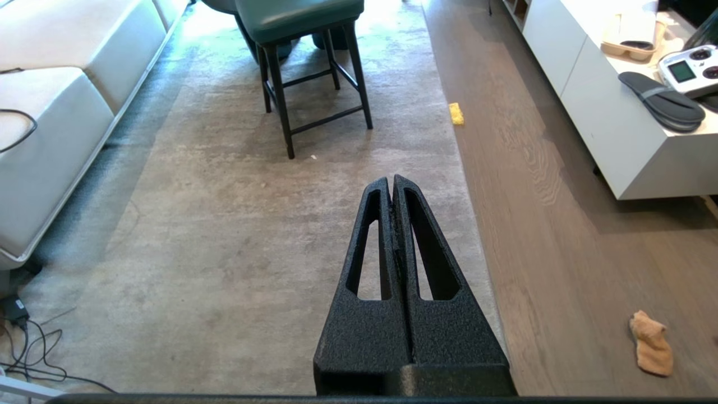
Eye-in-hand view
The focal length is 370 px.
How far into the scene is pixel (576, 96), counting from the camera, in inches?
approximately 57.6 in

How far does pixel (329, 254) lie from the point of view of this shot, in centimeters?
approximately 131.3 cm

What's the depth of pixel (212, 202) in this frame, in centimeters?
approximately 149.7 cm

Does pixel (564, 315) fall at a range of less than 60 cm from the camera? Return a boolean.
false

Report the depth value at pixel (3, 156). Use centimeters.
approximately 113.8 cm

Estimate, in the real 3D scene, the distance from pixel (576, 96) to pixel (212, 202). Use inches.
approximately 61.1 in

